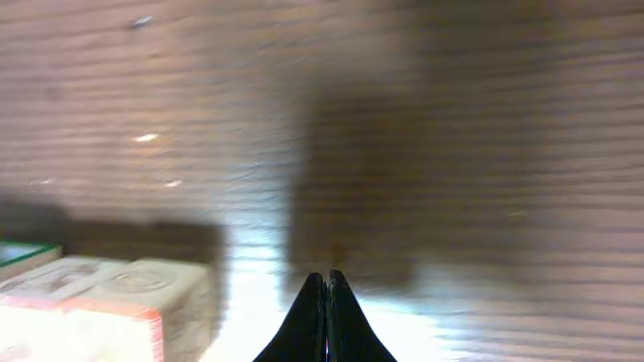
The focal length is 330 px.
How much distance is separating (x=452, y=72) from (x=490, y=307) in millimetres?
69

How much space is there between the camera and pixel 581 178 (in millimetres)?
88

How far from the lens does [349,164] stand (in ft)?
0.32

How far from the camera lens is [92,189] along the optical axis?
114mm

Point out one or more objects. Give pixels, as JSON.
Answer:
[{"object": "blurred end block", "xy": [111, 301]}]

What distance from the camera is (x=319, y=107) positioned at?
97 millimetres

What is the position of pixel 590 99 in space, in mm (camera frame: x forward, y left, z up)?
(85, -72, 21)

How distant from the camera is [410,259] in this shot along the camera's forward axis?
99 millimetres

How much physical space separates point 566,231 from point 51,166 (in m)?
0.17

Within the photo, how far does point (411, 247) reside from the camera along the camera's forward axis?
0.10 metres

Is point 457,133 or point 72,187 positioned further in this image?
point 72,187

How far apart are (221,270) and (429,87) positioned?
0.09 m

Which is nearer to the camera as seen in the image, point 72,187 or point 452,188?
point 452,188

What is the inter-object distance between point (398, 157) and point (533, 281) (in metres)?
0.05

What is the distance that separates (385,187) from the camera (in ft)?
0.32

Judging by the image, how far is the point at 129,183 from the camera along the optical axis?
0.365 ft

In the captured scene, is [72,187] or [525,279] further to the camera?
[72,187]

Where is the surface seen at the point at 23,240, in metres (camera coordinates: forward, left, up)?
(0.122, 0.111, -0.023)
